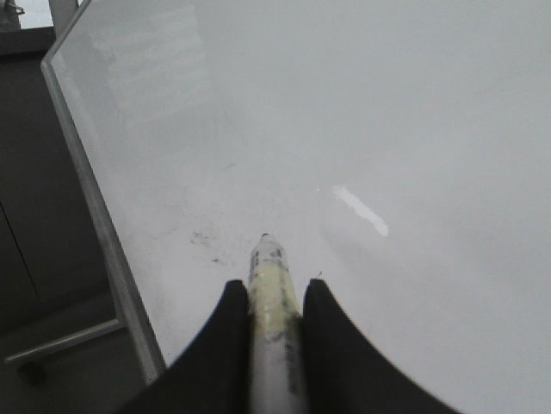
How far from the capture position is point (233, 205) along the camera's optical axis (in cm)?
30.7

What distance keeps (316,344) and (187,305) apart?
23.4 cm

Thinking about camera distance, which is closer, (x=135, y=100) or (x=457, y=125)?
(x=457, y=125)

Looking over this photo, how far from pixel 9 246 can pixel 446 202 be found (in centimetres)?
108.1

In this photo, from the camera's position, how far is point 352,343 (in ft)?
0.268

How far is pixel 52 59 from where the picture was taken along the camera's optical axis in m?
0.622

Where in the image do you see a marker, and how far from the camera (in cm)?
(274, 319), 9.4 cm

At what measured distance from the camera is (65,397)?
1138mm

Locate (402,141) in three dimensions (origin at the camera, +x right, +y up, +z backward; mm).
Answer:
(69, 31, -235)

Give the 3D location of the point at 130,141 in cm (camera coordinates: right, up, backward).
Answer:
(-14.6, 5.6, -41.7)

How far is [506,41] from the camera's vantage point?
21.1 cm

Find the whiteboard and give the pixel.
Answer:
[344, 129]

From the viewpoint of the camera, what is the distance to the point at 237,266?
28.7cm

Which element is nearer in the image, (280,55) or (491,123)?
(491,123)

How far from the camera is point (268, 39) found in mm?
331

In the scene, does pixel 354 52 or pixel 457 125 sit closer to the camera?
pixel 457 125

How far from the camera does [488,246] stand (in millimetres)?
195

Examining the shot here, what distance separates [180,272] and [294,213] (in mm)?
106

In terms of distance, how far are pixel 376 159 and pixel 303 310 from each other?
0.157 metres
